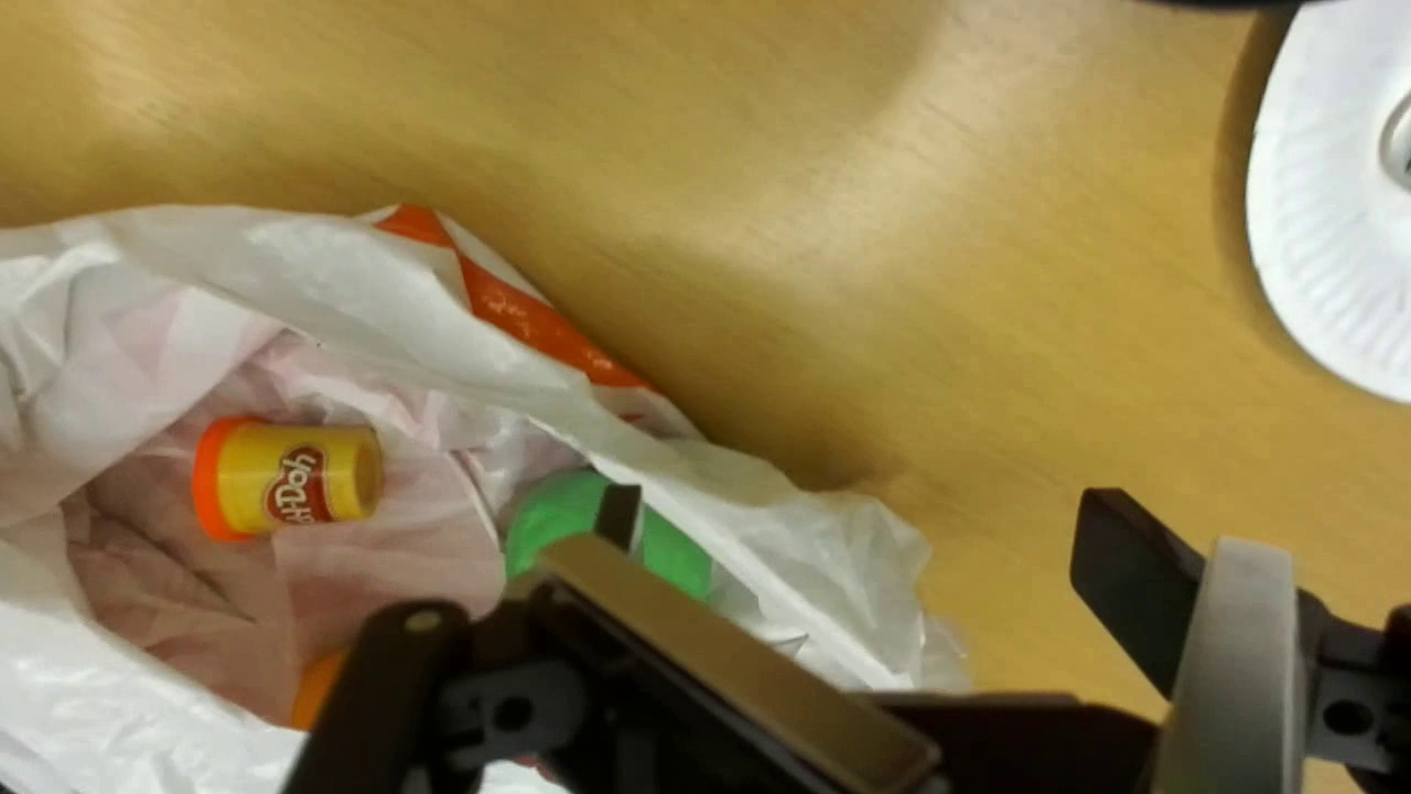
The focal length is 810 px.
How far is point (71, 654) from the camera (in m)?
0.24
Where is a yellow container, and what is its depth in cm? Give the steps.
Pixel: (297, 486)
Endpoints: (287, 425), (287, 525)
Size in pixels = 525 − 425 = 100 px
Physical size ≈ 4.0 cm
Distance from the camera = focal length × physical size ÷ size in pixels = 810 × 4.0 ÷ 100 = 32.4 cm
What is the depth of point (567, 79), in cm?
25.7
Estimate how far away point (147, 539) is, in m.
0.38
